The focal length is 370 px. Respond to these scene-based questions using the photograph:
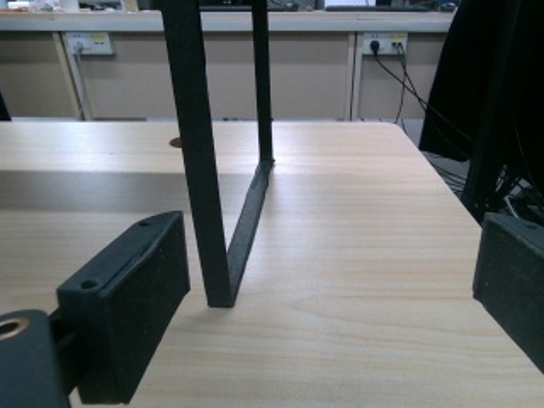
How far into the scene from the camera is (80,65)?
1089mm

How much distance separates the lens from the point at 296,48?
1063mm

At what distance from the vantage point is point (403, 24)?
0.983 metres

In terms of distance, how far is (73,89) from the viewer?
1123 mm

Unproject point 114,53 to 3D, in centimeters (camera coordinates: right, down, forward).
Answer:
(-43.6, -41.9, 105.8)

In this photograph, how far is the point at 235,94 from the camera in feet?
3.703

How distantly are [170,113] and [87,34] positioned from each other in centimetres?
28.8

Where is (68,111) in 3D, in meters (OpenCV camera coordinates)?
(-0.616, -0.282, 1.167)

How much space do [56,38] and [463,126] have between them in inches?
44.50

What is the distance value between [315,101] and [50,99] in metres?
0.798

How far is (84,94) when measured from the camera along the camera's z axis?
113.4 centimetres

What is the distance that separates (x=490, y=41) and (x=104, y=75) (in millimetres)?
1038

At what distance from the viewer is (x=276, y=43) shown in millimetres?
1065

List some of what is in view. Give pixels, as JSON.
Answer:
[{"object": "black shelf leg", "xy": [198, 170]}, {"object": "wooden table", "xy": [347, 281]}]

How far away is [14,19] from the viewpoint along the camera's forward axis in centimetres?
101.8
